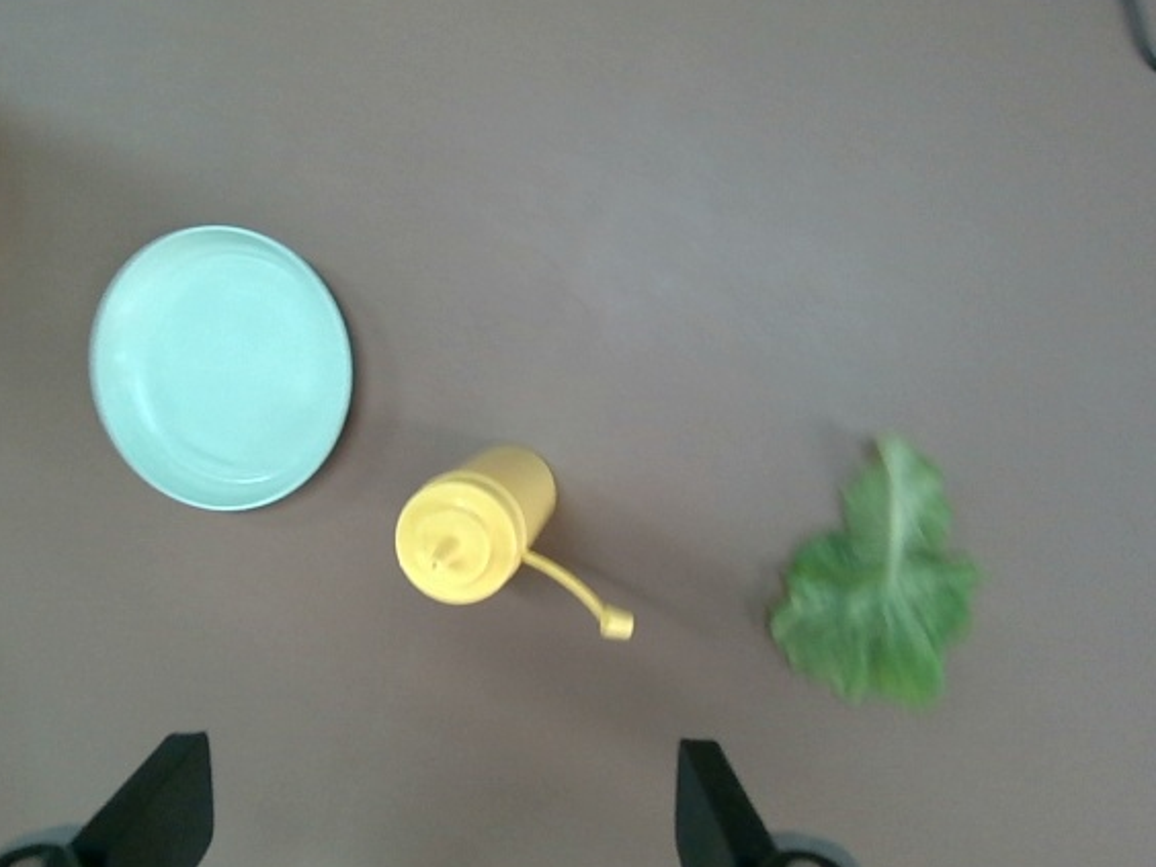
The width of the green lettuce leaf is 10.6 cm.
Measured along its longest side, the green lettuce leaf is about 15.9 cm.
Straight-line distance, the green lettuce leaf @ <865, 620> to the yellow squeeze bottle @ <466, 531>: 28.0 cm.
Of the green lettuce leaf and the yellow squeeze bottle, the camera is farther from the green lettuce leaf.
